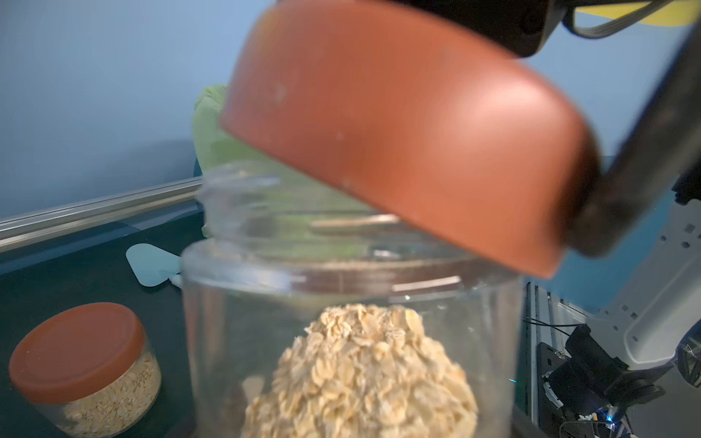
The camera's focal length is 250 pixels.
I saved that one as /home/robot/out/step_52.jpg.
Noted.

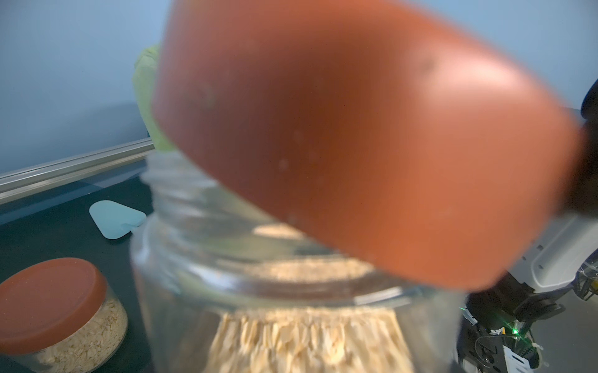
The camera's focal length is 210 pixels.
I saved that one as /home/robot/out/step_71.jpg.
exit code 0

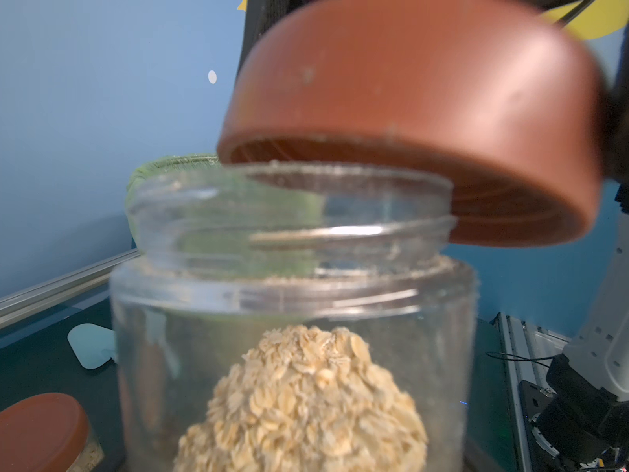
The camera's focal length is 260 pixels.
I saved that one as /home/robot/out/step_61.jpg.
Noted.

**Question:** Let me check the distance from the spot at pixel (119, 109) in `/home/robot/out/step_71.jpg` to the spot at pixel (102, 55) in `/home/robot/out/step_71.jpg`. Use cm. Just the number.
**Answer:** 9

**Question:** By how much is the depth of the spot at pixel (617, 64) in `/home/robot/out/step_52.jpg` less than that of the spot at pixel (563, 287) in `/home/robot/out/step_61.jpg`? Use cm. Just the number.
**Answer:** 18

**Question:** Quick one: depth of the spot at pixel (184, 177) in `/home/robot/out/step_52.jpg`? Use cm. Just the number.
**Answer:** 50

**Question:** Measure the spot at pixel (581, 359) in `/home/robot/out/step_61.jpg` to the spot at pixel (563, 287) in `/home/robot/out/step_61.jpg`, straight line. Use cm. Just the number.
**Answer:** 36

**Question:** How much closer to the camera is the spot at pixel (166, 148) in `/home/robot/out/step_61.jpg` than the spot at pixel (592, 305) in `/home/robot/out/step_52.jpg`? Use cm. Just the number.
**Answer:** 9

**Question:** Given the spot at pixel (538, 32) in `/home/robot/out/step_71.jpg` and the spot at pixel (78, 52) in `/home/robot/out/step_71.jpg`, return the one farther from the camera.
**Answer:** spot at pixel (538, 32) in `/home/robot/out/step_71.jpg`

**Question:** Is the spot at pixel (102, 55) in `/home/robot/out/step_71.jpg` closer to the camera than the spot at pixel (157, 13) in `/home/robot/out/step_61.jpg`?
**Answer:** Yes.

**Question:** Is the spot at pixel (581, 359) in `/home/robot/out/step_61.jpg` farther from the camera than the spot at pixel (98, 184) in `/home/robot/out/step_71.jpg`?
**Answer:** No.

